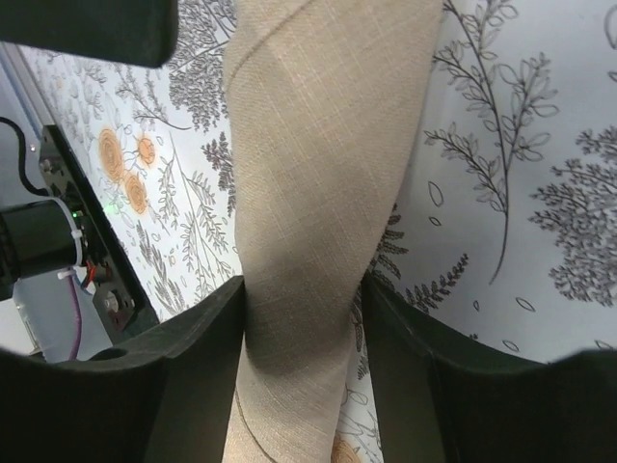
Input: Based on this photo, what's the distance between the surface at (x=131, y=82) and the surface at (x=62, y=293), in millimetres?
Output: 355 millimetres.
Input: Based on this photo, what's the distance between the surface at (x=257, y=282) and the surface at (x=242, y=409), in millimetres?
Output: 59 millimetres.
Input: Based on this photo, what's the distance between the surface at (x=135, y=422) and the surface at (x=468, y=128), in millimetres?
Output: 112 millimetres.
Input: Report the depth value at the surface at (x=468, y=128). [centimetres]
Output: 11.4 centimetres.
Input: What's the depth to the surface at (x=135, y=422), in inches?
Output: 2.3 inches.
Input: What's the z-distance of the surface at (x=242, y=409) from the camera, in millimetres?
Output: 150 millimetres.
